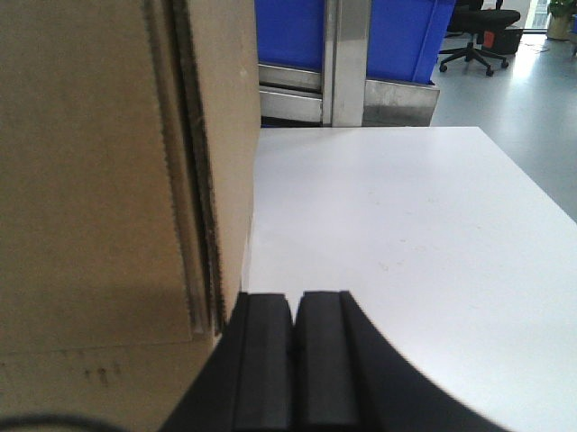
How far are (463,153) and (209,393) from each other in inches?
24.11

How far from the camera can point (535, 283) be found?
383 mm

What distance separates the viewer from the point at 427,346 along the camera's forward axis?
0.328 meters

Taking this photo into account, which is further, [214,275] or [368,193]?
[368,193]

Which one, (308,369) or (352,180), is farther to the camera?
(352,180)

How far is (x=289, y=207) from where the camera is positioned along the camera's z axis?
1.656 ft

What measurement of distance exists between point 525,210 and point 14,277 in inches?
19.00

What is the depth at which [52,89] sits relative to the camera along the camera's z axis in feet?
0.387

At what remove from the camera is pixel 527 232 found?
450mm

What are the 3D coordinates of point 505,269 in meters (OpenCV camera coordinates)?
(0.191, 0.060, 0.400)

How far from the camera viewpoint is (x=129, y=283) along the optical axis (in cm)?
14.6

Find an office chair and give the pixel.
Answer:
[478,31]

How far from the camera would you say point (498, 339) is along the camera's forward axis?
0.331 meters

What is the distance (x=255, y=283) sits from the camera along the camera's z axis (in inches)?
15.49

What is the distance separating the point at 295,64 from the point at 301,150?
156mm

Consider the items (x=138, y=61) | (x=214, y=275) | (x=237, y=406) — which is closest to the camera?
(x=237, y=406)

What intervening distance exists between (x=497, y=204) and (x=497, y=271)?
125mm

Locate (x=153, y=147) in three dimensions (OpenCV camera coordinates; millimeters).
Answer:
(-38, -15, 126)
